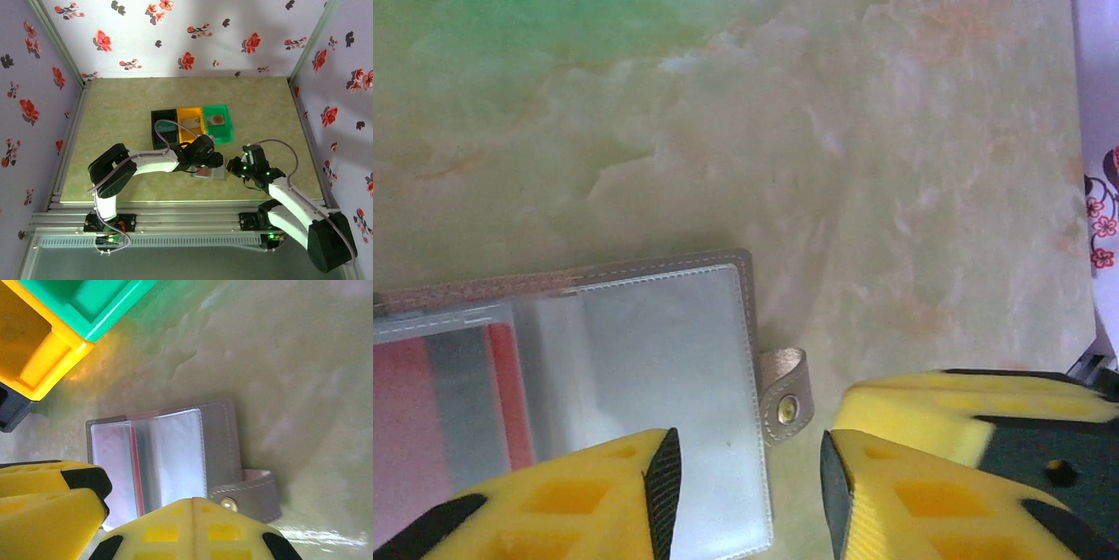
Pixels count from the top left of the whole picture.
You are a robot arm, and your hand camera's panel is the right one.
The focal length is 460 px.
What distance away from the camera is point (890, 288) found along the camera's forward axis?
0.737 ft

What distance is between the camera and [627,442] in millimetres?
81

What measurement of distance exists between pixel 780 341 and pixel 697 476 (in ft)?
0.196

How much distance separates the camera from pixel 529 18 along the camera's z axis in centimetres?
12.2

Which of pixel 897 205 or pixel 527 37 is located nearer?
pixel 527 37

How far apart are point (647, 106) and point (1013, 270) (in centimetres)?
27.6

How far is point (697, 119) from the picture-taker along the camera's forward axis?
0.509 feet

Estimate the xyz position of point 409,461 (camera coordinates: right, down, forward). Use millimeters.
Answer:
(-72, 39, 98)

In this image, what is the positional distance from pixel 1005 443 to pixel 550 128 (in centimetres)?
13.6

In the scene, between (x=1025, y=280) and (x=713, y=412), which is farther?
(x=1025, y=280)

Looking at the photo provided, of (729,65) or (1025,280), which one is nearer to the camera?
(729,65)

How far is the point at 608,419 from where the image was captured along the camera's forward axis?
0.420 ft

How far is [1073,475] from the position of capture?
93 millimetres

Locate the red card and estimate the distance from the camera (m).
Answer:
[401, 443], 0.097 m

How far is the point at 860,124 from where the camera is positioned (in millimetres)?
208

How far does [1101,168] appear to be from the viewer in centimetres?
43.1

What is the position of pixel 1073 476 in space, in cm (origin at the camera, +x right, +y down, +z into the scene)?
(6.7, 4.0, 9.3)

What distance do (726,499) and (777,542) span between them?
0.048 meters
